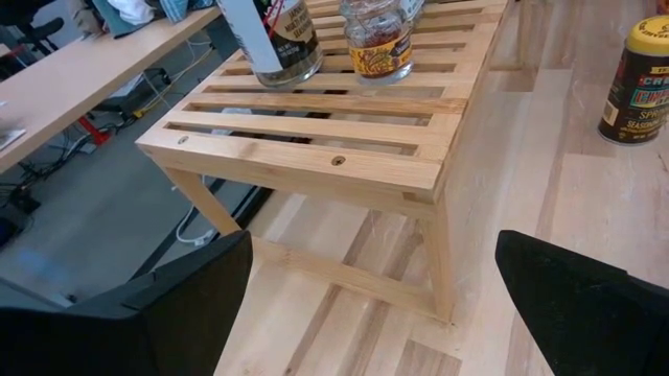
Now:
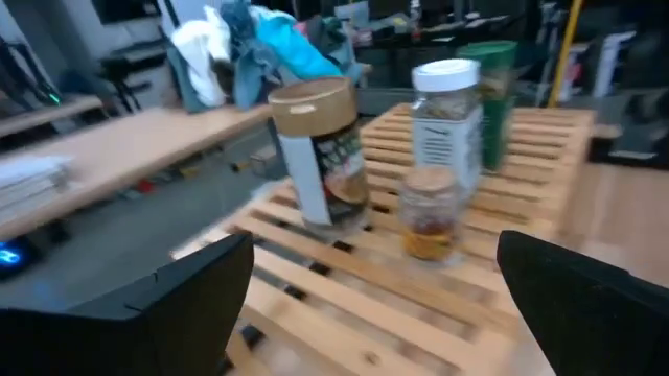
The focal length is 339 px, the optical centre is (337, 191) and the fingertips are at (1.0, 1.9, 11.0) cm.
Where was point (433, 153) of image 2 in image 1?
out of view
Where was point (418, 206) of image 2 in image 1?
[359, 15]
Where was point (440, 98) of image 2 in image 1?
out of view
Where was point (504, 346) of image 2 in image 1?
[453, 121]
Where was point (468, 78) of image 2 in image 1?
out of view
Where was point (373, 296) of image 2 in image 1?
[334, 117]
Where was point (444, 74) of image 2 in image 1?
out of view
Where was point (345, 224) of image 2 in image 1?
[297, 68]
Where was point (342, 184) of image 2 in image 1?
[284, 20]
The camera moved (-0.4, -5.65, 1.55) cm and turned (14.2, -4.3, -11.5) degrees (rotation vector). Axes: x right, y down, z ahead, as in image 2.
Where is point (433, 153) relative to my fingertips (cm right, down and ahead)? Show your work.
In image 1: out of view, so can't triangulate
Depth ≈ 25.8 cm
Right of the camera = (x - centre x) * depth / focal length = (433 - 337) * 25.8 / 339 = 7.3 cm
Down from the camera = (y - centre y) * depth / focal length = (153 - 191) * 25.8 / 339 = -2.9 cm
Offset = (right, down, depth) - fingertips = (7.3, -2.9, 25.8) - (1.0, 1.9, 11.0) = (6.3, -4.8, 14.8) cm
Would the fingertips close on that exact spot? no
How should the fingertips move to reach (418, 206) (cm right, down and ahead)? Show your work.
In image 1: (359, 15)
Lens distortion: small
Corrected for the turn = (359, 15) rotated by (-14.2, 4.3, 11.5) degrees = (406, 119)
Shift in y = 119 - 206 = -87 px
Pixels from centre = 119 - 191 = -72 px
Depth = (focal length * move down - pixels from centre * move ahead) / shift = (339 * (-5.65) - (-72) * 1.55) / (-87) = (-1915.35 - (-111.6)) / (-87) = -1803.75 / (-87) = 20.7 cm
Right of the camera = (x - centre x) * depth / focal length = (418 - 337) * 20.7 / 339 = 4.9 cm
Down from the camera = (y - centre y) * depth / focal length = (206 - 191) * 20.7 / 339 = 0.9 cm
Offset = (right, down, depth) - fingertips = (4.9, 0.9, 20.7) - (1.0, 1.9, 11.0) = (3.9, -1.0, 9.7) cm
Would the fingertips close on that exact spot? no
